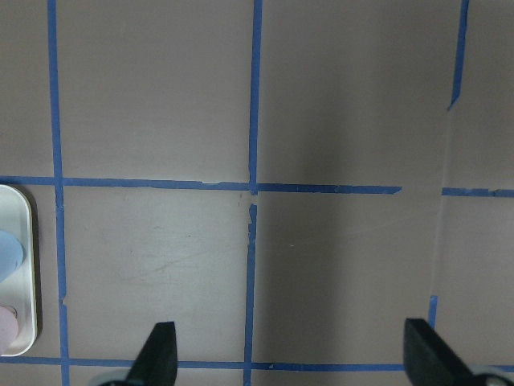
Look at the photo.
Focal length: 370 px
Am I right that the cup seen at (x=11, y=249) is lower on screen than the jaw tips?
no
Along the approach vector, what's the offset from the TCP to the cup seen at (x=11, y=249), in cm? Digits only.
28.2
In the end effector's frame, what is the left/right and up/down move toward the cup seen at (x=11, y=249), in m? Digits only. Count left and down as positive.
0.313, 0.041
